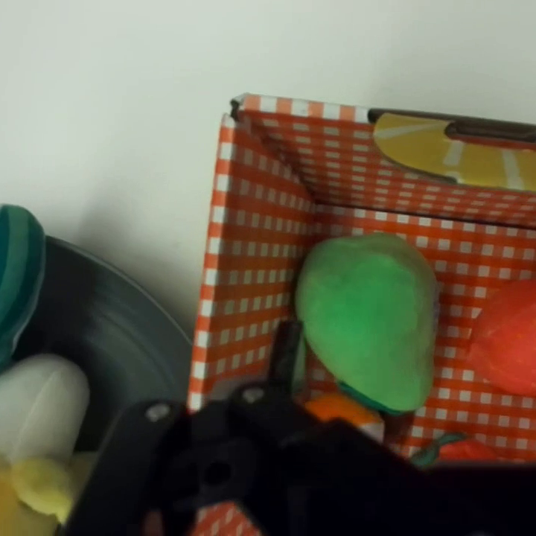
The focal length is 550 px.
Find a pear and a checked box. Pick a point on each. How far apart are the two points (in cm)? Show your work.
Pear: at (366, 313), depth ≈ 21.7 cm
Checked box: at (260, 283), depth ≈ 21.8 cm
Offset across the image ≈ 4.4 cm
Depth offset = 21.8 - 21.7 = 0.1 cm
Distance = √(offset across the image² + depth offset²) = √(4.4² + 0.1²) = 4.4 cm
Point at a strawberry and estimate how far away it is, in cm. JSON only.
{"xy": [535, 338], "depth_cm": 22.1}
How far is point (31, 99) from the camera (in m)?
0.284
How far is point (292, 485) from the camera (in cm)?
9.5
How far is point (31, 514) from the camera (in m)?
0.231
